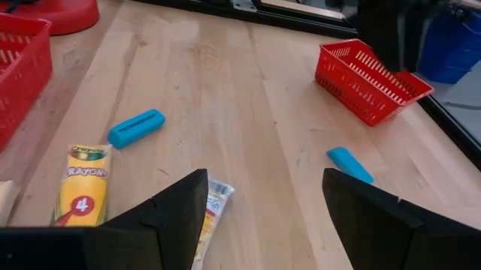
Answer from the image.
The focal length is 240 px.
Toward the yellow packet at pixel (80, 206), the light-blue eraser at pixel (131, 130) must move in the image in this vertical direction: down.
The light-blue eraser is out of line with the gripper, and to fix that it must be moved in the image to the right.
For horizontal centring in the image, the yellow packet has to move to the right.
